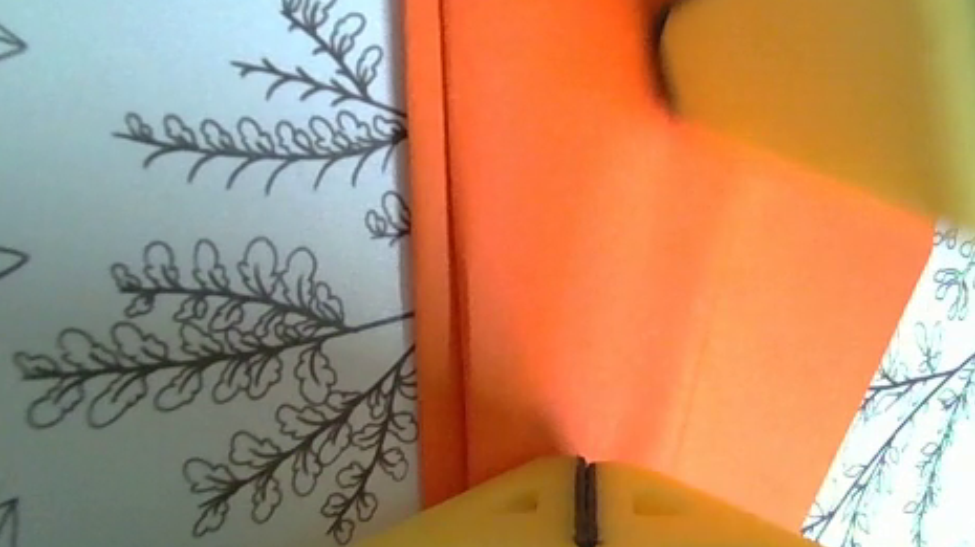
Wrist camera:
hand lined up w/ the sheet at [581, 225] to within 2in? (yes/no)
Yes

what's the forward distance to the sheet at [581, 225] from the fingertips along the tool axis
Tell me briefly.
Something like 0.5in.

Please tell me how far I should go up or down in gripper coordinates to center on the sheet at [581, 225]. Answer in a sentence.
It's 1.2in up.

